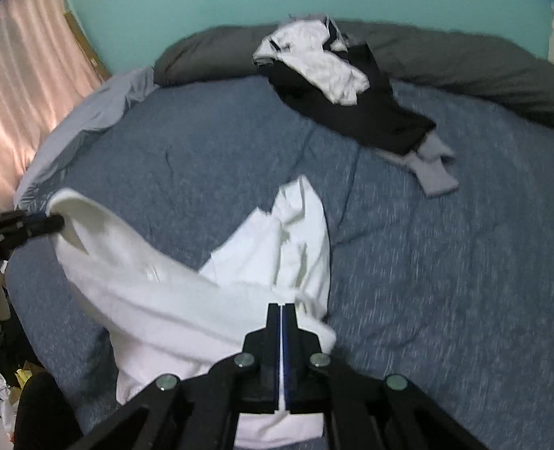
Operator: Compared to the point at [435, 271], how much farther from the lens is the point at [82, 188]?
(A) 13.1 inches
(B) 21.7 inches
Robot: (A) 13.1 inches
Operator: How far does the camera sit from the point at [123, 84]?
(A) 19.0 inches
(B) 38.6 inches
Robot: (B) 38.6 inches
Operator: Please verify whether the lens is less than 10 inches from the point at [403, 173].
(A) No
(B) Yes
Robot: (A) No
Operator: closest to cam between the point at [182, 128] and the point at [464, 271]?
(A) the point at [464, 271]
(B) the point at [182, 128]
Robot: (A) the point at [464, 271]
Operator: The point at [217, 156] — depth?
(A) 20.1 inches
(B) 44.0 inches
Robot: (A) 20.1 inches
